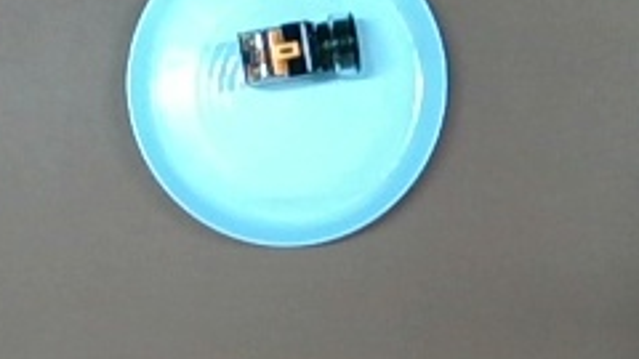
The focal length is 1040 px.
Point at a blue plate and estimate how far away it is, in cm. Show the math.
Location: (296, 163)
Edge pixels: (129, 83), (445, 83)
Apparent size = 445 - 129 = 316 px
Real size: about 18.3 cm
Distance = focal length * real size / apparent size = 1040 * 18.3 / 316 = 60.2 cm
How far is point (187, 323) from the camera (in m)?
0.632
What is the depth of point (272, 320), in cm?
63.0
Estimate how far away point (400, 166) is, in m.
0.603
